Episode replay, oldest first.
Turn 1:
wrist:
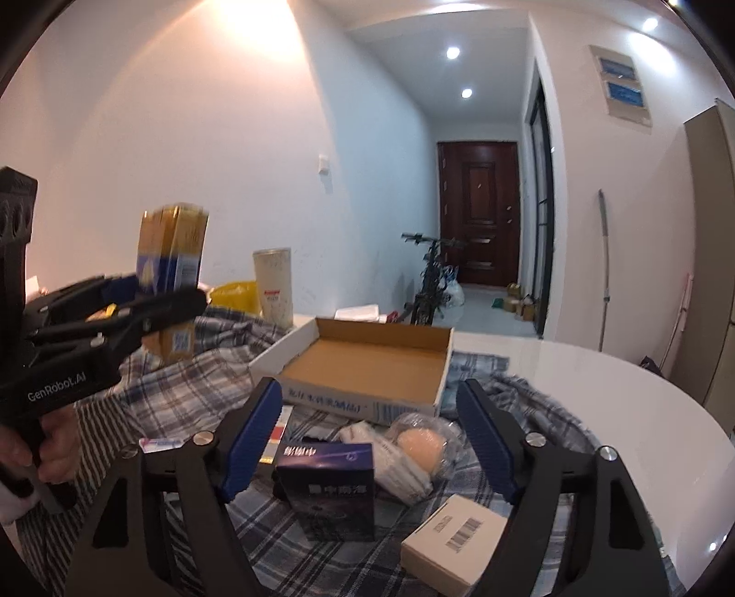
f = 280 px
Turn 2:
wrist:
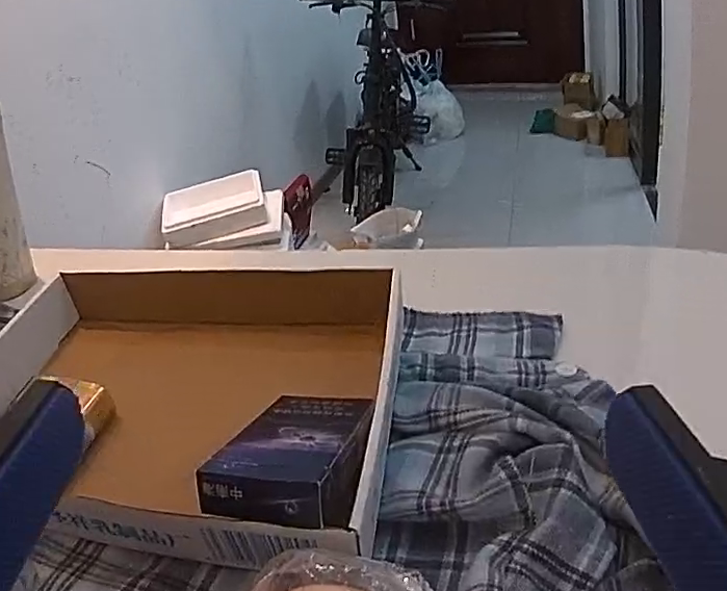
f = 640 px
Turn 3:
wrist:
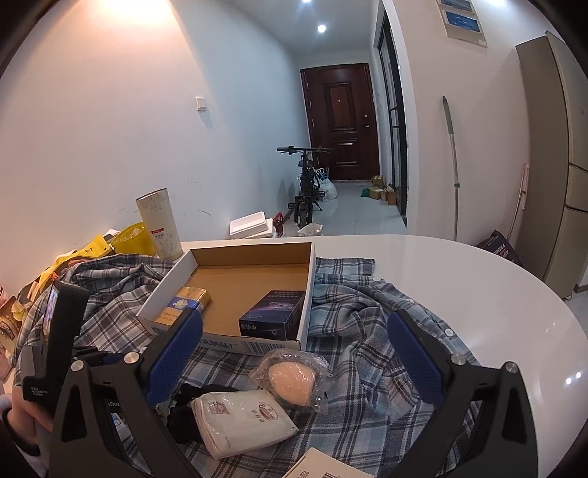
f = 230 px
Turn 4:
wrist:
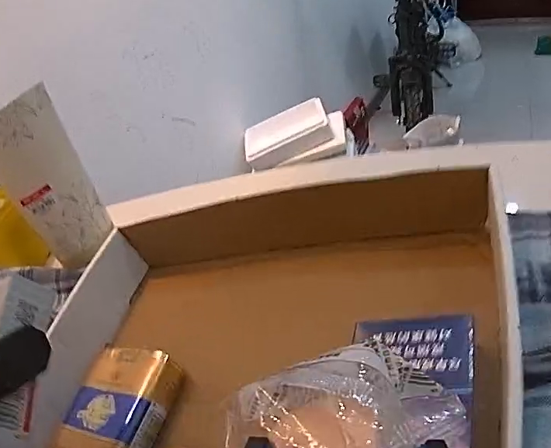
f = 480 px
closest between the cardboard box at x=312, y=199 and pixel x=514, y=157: The cardboard box at x=312, y=199.
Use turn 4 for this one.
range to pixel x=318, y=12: 1.95 meters.
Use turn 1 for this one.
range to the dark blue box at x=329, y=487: 0.13 meters.
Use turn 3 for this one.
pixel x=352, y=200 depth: 3.00 meters.
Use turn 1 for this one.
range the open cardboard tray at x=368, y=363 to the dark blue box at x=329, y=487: 0.28 meters.
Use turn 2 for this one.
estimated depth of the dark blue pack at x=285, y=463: 0.24 meters.
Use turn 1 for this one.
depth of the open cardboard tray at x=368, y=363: 0.41 meters.
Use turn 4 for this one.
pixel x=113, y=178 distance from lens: 1.02 meters.
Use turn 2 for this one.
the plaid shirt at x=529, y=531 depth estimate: 0.25 meters.
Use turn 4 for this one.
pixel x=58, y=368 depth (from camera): 0.25 meters.
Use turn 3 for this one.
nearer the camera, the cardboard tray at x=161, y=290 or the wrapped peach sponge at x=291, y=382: The wrapped peach sponge.
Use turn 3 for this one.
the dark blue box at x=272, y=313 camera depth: 0.23 meters.
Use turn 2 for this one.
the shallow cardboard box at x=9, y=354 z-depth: 0.36 meters.
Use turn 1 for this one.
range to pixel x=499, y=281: 3.80 meters.
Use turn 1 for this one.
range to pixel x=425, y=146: 3.06 meters.
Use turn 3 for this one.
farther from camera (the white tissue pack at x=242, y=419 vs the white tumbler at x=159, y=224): The white tumbler.
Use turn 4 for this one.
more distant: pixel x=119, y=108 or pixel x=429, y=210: Pixel x=119, y=108.
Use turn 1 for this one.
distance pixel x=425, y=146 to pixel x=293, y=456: 3.67 meters.
